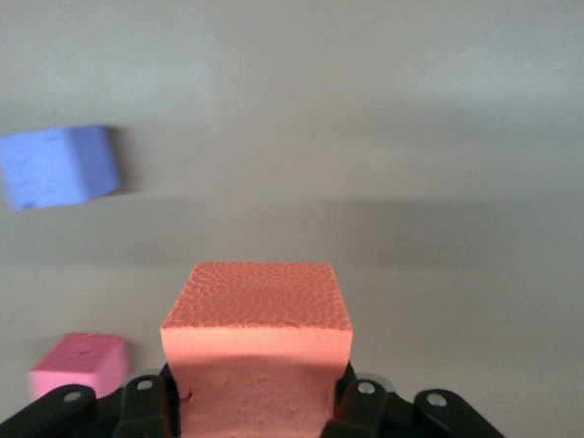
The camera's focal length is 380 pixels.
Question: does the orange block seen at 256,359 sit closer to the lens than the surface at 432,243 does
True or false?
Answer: true

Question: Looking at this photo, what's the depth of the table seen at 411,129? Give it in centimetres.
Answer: 33.9

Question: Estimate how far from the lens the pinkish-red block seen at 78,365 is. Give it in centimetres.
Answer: 35.7

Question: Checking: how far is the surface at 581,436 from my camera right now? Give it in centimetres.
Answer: 43.4

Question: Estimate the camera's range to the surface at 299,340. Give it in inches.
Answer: 4.5

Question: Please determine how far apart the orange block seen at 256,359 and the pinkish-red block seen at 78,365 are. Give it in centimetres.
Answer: 32.4

